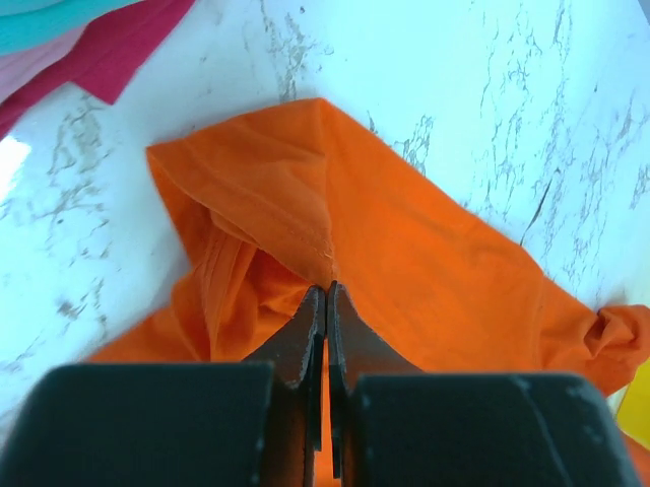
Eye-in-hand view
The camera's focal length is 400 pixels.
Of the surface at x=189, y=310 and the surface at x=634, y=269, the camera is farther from the surface at x=634, y=269.
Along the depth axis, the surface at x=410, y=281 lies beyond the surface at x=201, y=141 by 95 mm.
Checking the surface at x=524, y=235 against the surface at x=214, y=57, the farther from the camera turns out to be the surface at x=524, y=235.
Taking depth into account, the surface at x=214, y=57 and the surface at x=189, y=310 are 132 mm apart.
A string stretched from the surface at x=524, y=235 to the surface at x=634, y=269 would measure 226 mm.
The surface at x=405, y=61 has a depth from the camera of 255 mm.
